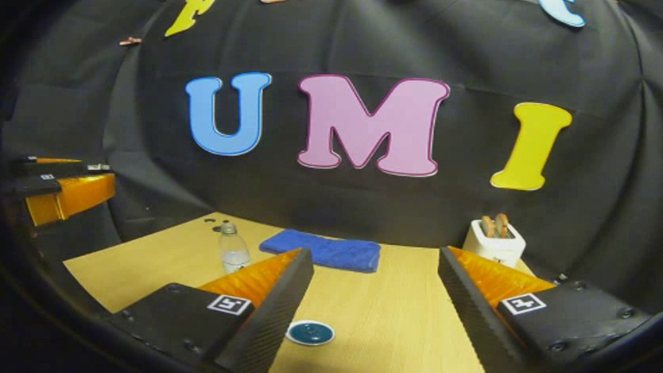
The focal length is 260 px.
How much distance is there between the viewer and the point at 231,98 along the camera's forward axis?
731 mm

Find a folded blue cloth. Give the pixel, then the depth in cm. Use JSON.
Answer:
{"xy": [323, 250], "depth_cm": 76.1}

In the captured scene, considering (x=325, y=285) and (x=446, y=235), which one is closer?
(x=325, y=285)

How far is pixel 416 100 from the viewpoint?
1.908 ft

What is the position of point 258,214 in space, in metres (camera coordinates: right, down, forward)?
(-0.258, 0.114, 0.868)

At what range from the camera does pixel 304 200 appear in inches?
30.85

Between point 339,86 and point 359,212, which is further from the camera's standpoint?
point 359,212

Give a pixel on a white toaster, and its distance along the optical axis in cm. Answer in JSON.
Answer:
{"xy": [495, 246], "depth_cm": 49.2}

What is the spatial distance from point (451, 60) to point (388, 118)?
0.247 m

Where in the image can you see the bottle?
(233, 250)

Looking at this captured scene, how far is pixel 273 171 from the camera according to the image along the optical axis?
77.5cm

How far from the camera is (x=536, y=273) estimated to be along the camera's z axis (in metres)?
0.598

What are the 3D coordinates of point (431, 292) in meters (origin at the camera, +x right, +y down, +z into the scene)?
(0.238, 0.314, 0.562)

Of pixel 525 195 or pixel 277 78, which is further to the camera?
pixel 277 78

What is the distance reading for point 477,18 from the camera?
17.43 inches

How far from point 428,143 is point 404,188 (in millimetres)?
154

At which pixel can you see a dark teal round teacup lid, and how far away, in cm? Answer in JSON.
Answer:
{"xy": [310, 333], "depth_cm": 41.5}

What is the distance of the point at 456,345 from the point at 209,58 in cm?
114.2

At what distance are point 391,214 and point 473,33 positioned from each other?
0.624 metres

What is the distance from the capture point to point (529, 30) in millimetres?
396

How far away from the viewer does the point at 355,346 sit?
1.295ft
